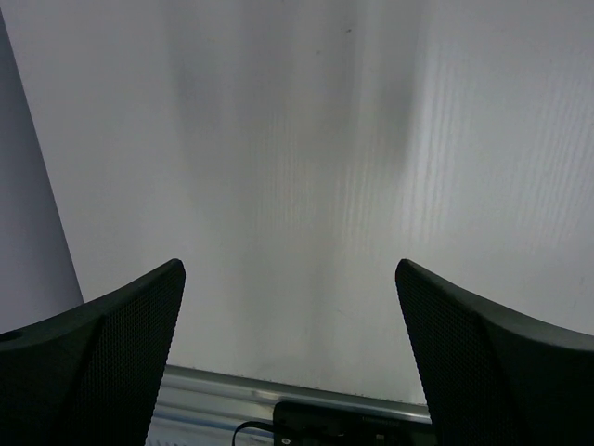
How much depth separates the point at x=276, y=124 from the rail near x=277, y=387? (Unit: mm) 102
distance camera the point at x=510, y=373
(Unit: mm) 73
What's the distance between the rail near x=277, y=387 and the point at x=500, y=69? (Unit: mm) 306
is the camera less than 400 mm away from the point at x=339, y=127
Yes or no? Yes.
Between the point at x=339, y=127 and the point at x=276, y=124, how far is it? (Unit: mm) 41
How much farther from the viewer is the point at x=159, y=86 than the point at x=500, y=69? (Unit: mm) 41
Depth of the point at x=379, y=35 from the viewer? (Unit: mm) 205
